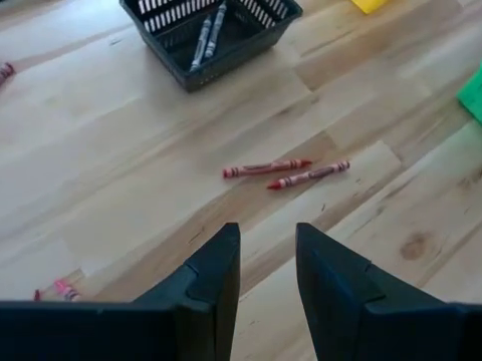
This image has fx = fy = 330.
Prompt: If you cropped rows off the top of the photo one at a time, which of the grey paper-wrapped crayon located at (x=211, y=46) or the reddish-pink crayon located at (x=286, y=182) would disappear first? Format: JSON
Response: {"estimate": "the grey paper-wrapped crayon"}

Prompt: Seen from the camera, is the motion left or right when the hand shifts sideways from where the grey paper-wrapped crayon located at (x=211, y=46) is to where the reddish-pink crayon located at (x=286, y=182) is? Format: JSON
Response: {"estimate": "right"}

Prompt: In standard image pixel coordinates, would the check x(the grey paper-wrapped crayon located at (x=211, y=46)) > x(the reddish-pink crayon located at (x=286, y=182)) pass? Format: JSON
Response: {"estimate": "no"}

Prompt: Reading the picture as a north-up map, is the grey paper-wrapped crayon located at (x=211, y=46) further north than the reddish-pink crayon located at (x=286, y=182)? Format: JSON
Response: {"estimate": "yes"}

